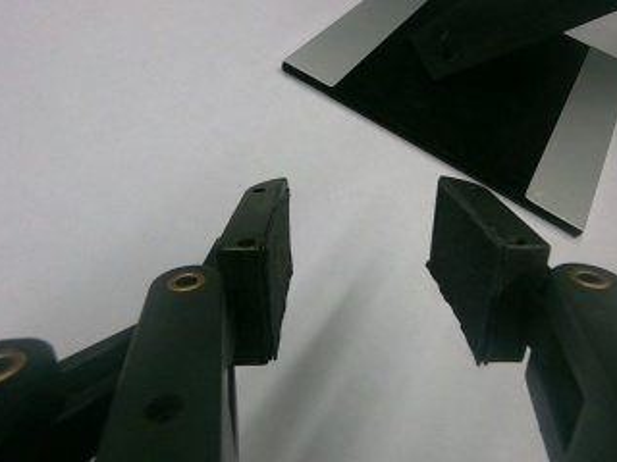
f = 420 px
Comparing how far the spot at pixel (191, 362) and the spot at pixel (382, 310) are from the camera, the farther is the spot at pixel (382, 310).
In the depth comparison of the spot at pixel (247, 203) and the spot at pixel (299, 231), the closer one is the spot at pixel (247, 203).
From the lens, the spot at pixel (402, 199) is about 17.5 cm away.
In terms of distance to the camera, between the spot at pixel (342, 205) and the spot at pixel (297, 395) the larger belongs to the spot at pixel (342, 205).
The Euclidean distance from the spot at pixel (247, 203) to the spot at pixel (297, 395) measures 6.4 cm.
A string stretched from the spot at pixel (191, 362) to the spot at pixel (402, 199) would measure 13.2 cm.
